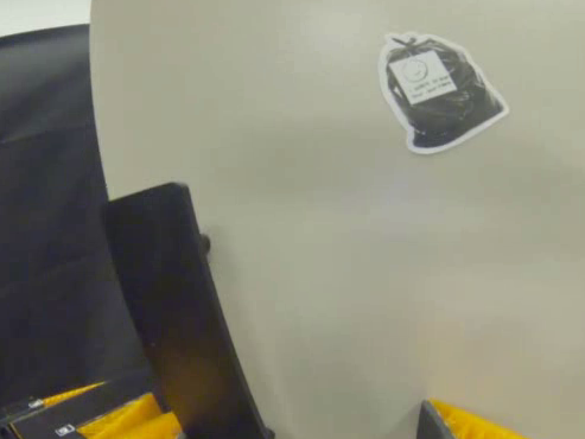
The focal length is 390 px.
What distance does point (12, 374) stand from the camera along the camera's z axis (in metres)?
0.67

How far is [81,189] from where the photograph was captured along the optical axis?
0.76 m

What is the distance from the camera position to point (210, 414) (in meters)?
0.10

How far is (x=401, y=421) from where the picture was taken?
0.13m

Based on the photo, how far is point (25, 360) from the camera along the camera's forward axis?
68.1 centimetres

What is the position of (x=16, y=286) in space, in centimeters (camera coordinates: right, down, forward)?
(-67.6, 15.8, 73.9)

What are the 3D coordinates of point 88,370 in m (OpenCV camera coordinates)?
(-0.427, 0.335, 0.648)

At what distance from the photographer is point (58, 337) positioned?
68.4cm

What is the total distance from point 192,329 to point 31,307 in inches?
34.27

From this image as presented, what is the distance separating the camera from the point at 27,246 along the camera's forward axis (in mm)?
765

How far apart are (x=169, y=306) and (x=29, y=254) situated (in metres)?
0.89

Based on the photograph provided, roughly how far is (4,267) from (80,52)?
0.70 meters

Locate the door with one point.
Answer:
[456,300]

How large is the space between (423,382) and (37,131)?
1.09 m

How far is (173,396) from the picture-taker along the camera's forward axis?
100 mm
